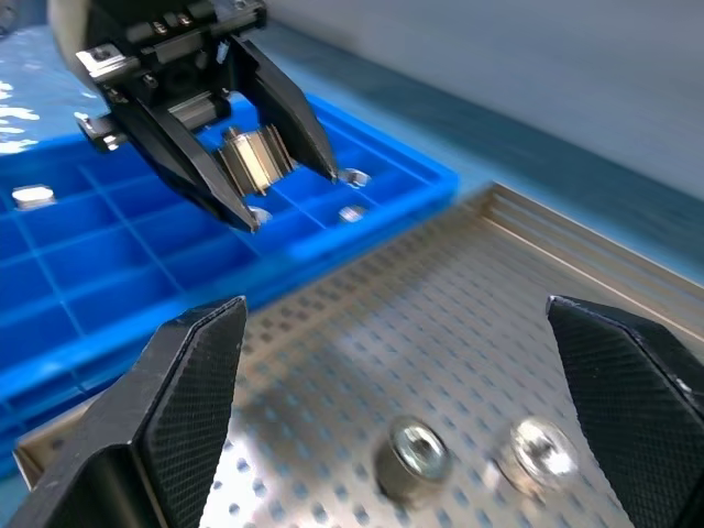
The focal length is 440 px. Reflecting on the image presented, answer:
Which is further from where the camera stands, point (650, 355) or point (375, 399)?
point (375, 399)

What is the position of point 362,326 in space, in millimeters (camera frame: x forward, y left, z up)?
(303, -14, -43)

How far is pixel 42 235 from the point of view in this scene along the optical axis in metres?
0.305

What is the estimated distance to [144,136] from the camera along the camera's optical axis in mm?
170

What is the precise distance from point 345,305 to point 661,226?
0.371 metres

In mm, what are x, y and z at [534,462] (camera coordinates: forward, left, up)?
(230, -103, -107)

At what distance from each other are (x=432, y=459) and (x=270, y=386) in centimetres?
10.1

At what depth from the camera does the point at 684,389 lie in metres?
0.062

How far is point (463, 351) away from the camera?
0.986 ft

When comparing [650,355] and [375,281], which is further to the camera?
[375,281]

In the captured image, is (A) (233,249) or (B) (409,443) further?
(A) (233,249)

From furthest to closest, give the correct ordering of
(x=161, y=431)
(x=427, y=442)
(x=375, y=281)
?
(x=375, y=281) → (x=427, y=442) → (x=161, y=431)

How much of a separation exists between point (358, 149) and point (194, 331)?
0.367 m

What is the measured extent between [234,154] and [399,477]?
0.587ft

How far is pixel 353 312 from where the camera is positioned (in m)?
0.311

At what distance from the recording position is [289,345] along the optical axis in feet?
0.917

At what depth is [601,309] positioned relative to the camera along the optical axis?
8.7cm

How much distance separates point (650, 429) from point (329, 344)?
0.753 feet

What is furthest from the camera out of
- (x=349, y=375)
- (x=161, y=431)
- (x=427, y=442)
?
(x=349, y=375)

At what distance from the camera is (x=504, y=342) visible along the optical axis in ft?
1.019

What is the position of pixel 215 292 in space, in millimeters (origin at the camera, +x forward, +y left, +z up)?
(240, 71, -15)

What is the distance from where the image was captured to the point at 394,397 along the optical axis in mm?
267

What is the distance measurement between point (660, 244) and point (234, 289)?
1.373 ft
